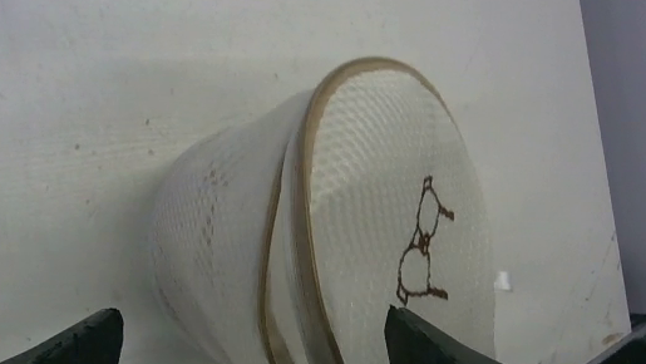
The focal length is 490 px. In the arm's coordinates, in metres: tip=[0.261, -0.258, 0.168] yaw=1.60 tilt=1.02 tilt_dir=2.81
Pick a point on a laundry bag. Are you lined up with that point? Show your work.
Laundry bag: at (317, 214)
Spot straight below the gripper: (132, 296)
Error right in the image ≈ 0.022 m
Error up in the image ≈ 0.033 m
Image right, in the arm's axes = (cos(yaw), sin(yaw)) = (cos(1.60), sin(1.60)) = (-0.029, 1.000)
Image up, in the arm's axes = (-sin(yaw), cos(yaw)) = (-1.000, -0.029)
Move = error right × image right + error up × image up = 0.022 × (-0.029, 1.000) + 0.033 × (-1.000, -0.029) = (-0.034, 0.021) m
New position = tip + move = (0.261, -0.258) + (-0.034, 0.021) = (0.227, -0.237) m
Length of the move = √((-0.034)² + 0.021²) = 0.040 m
Lined up (within 0.02 m)? 0.040 ≥ 0.02, so no
